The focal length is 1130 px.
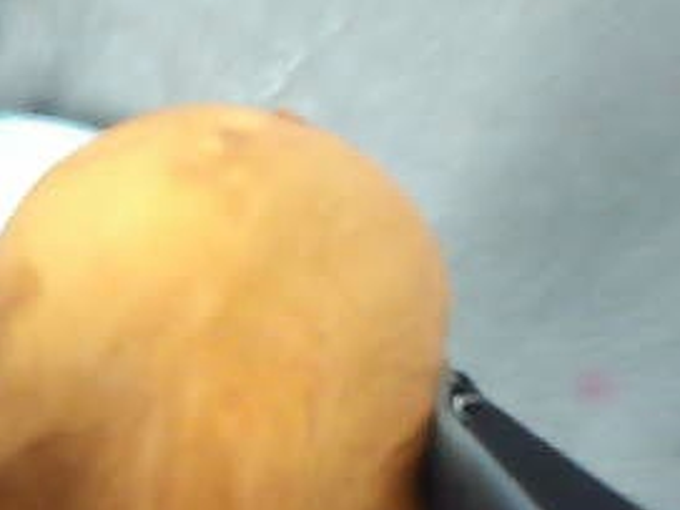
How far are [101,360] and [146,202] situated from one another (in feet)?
0.05

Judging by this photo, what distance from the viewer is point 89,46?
0.41 m

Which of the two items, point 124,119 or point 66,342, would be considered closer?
point 66,342

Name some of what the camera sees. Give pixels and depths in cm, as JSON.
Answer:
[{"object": "orange-brown potato", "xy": [196, 405], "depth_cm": 9.9}]

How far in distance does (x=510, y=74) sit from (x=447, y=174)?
46 mm

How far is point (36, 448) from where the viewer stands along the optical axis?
0.10 metres

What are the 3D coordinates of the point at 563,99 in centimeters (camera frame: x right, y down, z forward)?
(8.2, -5.8, 43.3)

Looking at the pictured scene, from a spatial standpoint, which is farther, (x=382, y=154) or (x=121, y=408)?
(x=382, y=154)

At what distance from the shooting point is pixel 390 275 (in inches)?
4.47

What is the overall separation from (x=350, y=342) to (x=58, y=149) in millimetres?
297

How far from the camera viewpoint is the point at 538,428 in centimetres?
41.3

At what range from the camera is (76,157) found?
0.12m

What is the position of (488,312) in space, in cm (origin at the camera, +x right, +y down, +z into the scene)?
(5.2, 2.0, 41.7)

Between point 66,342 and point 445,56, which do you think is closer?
point 66,342

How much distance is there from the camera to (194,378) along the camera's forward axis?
0.10 meters

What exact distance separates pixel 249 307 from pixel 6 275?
0.02m

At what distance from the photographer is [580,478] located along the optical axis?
0.11m

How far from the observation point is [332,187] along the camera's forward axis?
0.372 feet
